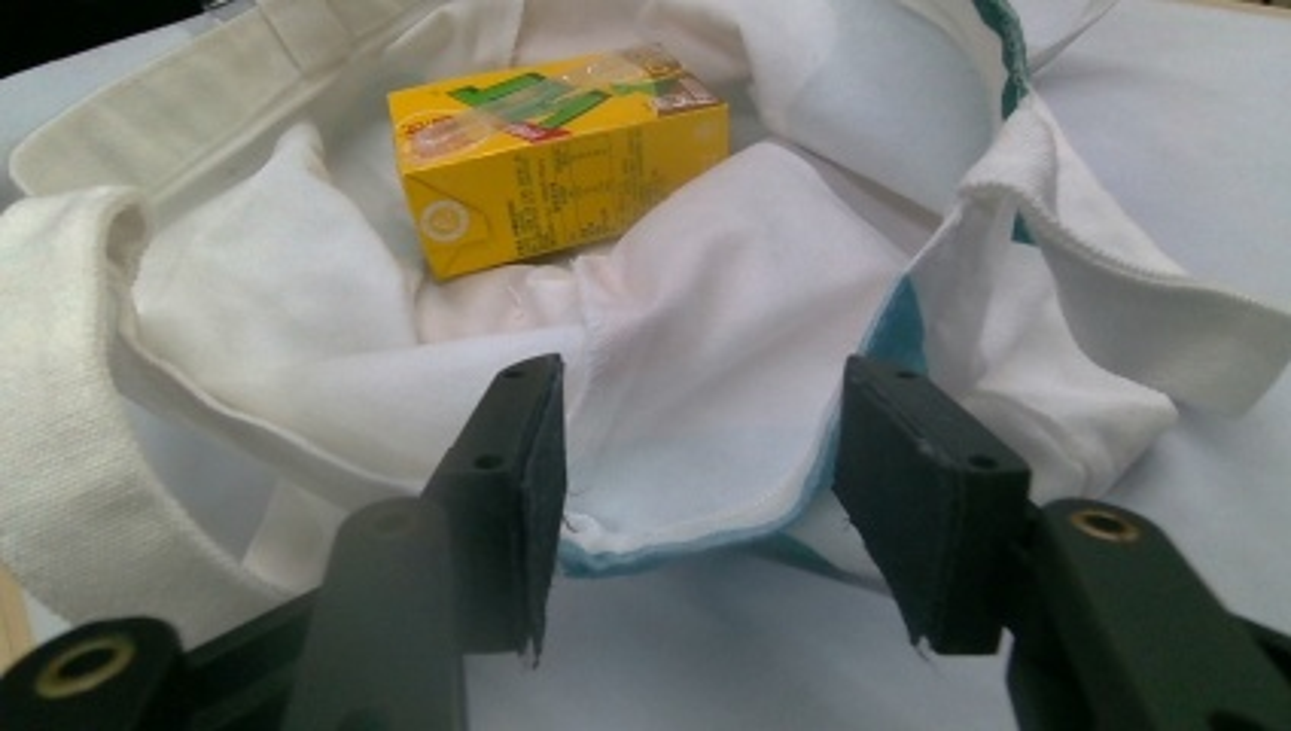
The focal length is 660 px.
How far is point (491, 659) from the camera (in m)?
0.155
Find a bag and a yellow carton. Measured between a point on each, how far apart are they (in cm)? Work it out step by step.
Bag: at (902, 233), depth ≈ 20.1 cm
Yellow carton: at (543, 150), depth ≈ 20.7 cm
Gap across the image ≈ 11.3 cm
Depth gap = 20.7 - 20.1 = 0.6 cm
Straight-line distance = √(gap across the image² + depth gap²) = √(11.3² + 0.6²) = 11.3 cm
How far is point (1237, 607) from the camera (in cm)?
13.9
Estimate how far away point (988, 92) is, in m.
0.176
